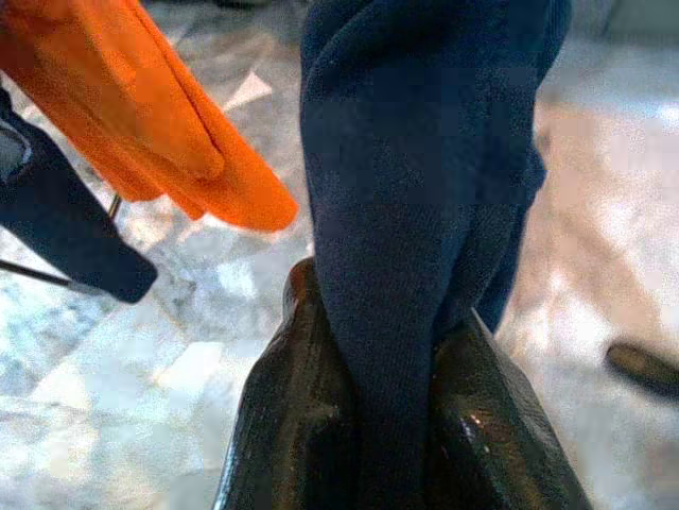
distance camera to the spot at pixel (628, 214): 78.0 cm
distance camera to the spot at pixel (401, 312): 6.1 cm
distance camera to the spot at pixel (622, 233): 76.9 cm
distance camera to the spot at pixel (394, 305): 6.2 cm
